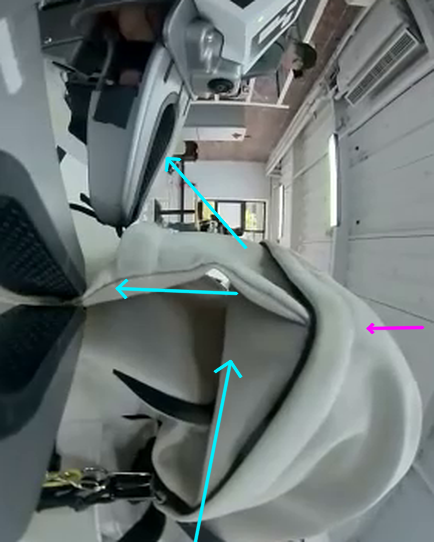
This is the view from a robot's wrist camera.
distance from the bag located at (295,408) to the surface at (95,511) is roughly 146 mm
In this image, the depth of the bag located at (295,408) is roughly 90 mm.
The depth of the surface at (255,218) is 4964 mm.
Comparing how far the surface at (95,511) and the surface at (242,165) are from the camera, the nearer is the surface at (95,511).
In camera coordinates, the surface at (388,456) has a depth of 88 mm.
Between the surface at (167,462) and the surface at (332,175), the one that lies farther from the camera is the surface at (332,175).
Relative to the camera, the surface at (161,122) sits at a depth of 157 mm.
